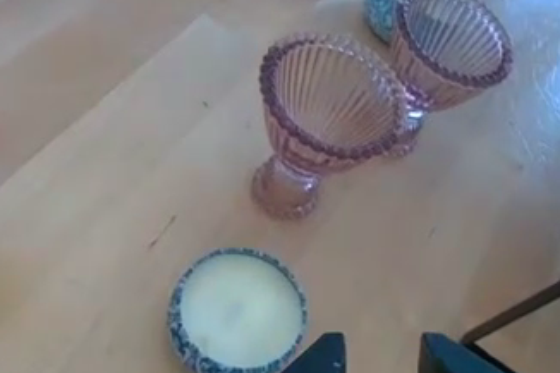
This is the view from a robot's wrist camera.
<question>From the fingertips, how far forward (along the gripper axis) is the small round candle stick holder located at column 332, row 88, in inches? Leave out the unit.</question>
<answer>7.4</answer>
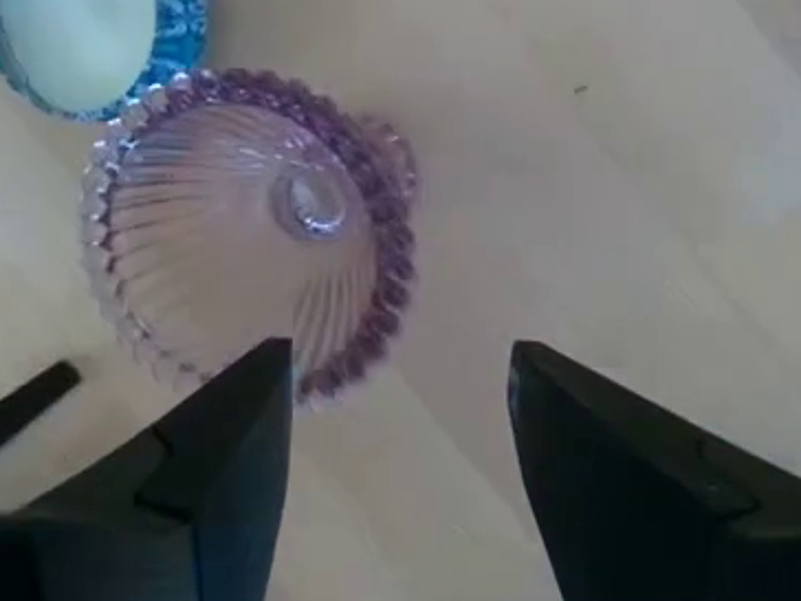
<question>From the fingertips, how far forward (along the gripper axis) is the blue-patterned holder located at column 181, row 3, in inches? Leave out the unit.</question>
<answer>4.3</answer>
